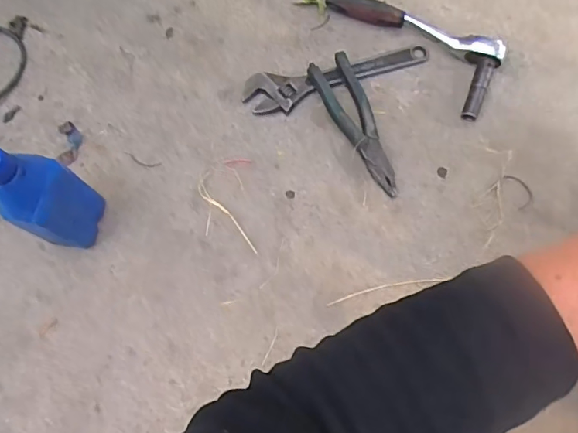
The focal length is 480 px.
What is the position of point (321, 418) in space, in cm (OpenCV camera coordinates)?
(1.5, 9.0, 21.6)

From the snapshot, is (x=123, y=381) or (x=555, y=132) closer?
(x=123, y=381)

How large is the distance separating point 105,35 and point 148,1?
74mm

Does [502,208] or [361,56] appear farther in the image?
[361,56]

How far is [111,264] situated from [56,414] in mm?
165

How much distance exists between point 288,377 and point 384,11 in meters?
0.52

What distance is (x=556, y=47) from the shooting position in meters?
0.63

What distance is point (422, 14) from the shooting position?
2.110ft

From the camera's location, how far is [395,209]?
0.58 metres

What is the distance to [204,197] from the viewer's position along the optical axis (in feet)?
1.91

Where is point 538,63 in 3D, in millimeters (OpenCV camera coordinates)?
(325, -199, 627)

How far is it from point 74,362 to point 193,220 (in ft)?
0.66

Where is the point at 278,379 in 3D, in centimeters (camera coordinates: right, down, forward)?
(-0.5, 8.3, 24.7)

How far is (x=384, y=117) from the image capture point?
60.5 cm

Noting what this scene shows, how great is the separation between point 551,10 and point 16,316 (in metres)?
0.77

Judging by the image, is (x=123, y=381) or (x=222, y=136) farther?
(x=222, y=136)

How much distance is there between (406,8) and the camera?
64.7cm

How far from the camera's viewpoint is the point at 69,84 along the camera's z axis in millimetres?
622

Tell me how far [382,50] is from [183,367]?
18.14 inches

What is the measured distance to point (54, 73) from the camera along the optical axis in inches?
24.66

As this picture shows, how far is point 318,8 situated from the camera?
64.0 cm
